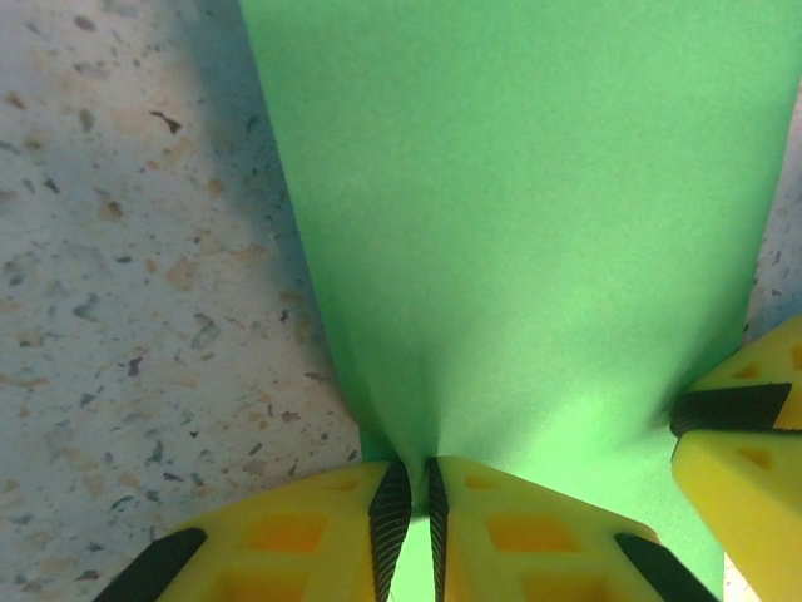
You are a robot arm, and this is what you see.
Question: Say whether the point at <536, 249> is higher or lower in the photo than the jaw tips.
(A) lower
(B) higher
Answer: (B)

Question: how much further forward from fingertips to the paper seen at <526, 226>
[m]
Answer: 0.013 metres.

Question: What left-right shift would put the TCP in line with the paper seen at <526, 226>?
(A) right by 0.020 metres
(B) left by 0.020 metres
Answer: (A)

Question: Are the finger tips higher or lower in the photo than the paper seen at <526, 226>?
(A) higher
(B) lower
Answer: (B)

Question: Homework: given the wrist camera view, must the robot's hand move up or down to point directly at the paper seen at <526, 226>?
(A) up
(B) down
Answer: (A)

